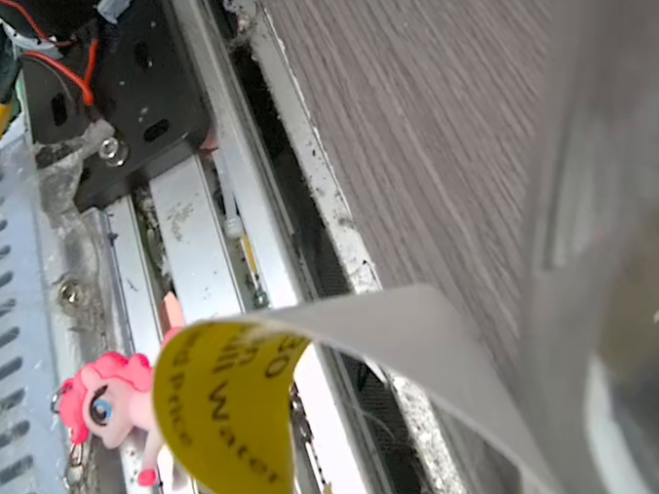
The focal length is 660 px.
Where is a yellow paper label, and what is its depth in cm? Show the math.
Location: (222, 373)
Edges: (155, 409), (290, 423)
Apparent size = √((290 - 155)² + (423 - 409)²) = 136 px
Physical size ≈ 2.1 cm
Distance from the camera = focal length × physical size / apparent size = 660 × 2.1 / 136 = 10.2 cm
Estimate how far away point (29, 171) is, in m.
0.259
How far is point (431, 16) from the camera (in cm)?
22.0
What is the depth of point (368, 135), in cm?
21.1
